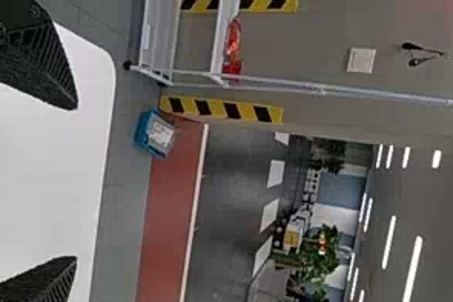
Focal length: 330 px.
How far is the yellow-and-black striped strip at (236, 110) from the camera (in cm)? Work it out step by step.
Real size ≈ 78.4 cm
Edge pixels: (160, 103), (281, 115)
Size in pixels = √((281 − 160)² + (115 − 103)²) = 122 px
Depth = focal length × real size ÷ size in pixels = 330 × 78.4 ÷ 122 = 212.1 cm
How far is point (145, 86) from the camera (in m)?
2.00
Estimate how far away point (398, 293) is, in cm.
611.4
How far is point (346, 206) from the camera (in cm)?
1323.3
